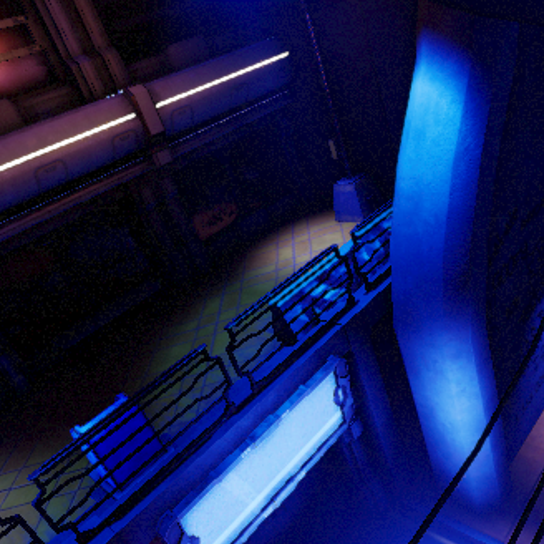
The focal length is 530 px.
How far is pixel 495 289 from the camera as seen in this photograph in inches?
367

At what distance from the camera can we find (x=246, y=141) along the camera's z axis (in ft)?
50.6

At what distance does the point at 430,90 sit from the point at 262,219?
7.84 meters

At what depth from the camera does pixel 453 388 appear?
8.66m

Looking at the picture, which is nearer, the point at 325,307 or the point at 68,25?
the point at 325,307

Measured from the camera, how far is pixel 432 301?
8.30m

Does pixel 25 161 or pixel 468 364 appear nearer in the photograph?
pixel 468 364

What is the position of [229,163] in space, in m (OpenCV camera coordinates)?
(-1.09, -2.96, 15.05)

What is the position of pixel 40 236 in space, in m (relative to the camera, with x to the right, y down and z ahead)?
(-4.87, -0.72, 12.01)

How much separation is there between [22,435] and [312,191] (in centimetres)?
1021

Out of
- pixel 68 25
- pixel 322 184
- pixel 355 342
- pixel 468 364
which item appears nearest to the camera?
pixel 468 364

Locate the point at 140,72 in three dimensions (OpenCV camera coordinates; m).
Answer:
(-2.98, -4.60, 12.99)

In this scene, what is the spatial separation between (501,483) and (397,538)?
2.42m

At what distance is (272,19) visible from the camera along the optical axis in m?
14.3

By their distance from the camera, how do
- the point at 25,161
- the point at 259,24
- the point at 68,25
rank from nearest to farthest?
the point at 25,161
the point at 68,25
the point at 259,24

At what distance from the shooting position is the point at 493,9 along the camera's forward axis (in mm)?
2149

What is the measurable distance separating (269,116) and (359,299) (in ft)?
25.4

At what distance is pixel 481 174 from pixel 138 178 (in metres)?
8.06

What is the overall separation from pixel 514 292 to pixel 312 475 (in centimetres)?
536

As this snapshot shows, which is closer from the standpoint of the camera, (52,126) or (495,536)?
(495,536)

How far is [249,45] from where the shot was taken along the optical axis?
14093mm

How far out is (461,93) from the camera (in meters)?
7.96

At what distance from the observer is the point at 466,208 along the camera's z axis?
789 cm
